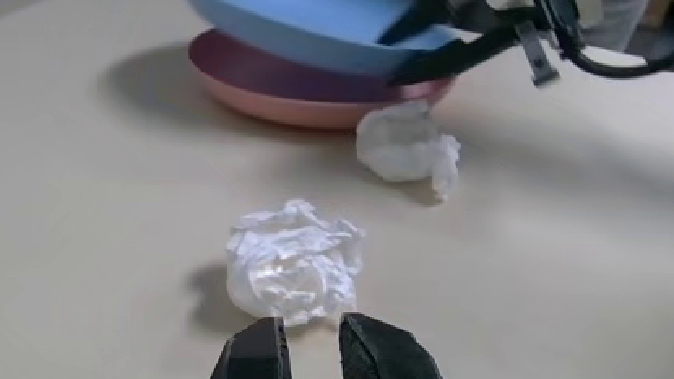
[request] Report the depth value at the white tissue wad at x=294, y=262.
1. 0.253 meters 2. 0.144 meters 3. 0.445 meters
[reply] 1. 0.253 meters
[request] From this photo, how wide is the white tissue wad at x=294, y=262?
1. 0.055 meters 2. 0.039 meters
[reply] 1. 0.055 meters
